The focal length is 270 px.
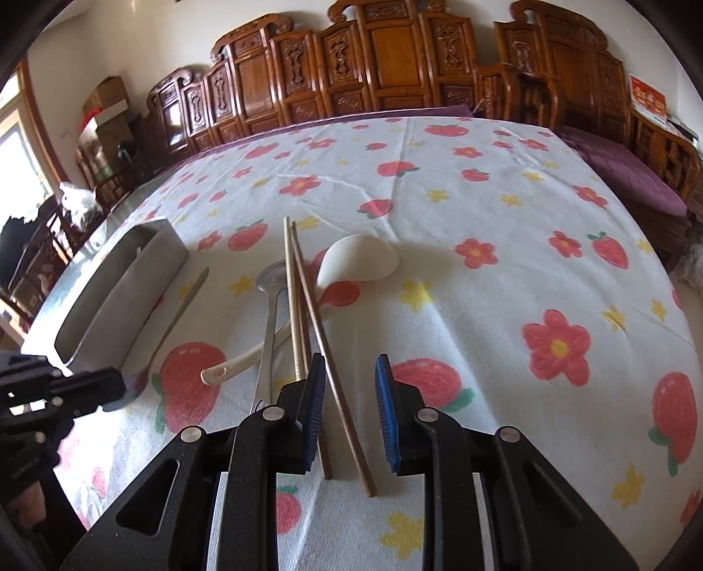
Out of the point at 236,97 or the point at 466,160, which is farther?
the point at 236,97

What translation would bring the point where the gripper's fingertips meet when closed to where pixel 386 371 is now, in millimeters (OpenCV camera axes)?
(14, -6, -22)

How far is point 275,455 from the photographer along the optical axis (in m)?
0.064

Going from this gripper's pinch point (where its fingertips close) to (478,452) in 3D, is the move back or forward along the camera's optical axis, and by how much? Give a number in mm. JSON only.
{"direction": "back", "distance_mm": 66}

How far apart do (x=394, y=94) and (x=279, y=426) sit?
1.260m

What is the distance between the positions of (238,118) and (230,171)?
3.458 ft

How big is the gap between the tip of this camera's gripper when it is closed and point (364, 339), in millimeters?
43

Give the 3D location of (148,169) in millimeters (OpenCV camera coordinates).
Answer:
(-1457, -919, 1388)

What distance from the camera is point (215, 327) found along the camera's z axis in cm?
20.4

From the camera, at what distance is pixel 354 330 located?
0.580 ft

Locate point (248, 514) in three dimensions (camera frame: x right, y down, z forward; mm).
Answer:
(-22, 48, 42)

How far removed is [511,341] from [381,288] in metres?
0.098

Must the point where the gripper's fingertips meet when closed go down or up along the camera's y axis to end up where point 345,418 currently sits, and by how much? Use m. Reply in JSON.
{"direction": "down", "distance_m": 0.031}

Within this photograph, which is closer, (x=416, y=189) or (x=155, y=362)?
(x=155, y=362)

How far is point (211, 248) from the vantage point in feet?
0.933

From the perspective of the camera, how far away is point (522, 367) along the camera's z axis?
0.134 metres

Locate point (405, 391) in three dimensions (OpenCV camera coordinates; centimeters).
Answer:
(2.1, 3.5, 9.5)

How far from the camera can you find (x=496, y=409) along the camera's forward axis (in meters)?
0.124

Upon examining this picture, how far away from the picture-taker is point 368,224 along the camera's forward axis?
0.809 ft

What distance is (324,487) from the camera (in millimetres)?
116

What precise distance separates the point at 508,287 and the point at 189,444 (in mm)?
202

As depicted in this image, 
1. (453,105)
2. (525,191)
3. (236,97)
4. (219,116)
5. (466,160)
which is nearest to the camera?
(525,191)

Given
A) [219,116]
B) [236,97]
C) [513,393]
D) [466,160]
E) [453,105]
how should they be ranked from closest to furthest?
[513,393] → [466,160] → [453,105] → [236,97] → [219,116]

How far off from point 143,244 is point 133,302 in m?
0.140

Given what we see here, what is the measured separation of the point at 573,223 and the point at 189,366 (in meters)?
0.379

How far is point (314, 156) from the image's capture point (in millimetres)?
403

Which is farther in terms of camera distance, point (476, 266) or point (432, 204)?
point (432, 204)
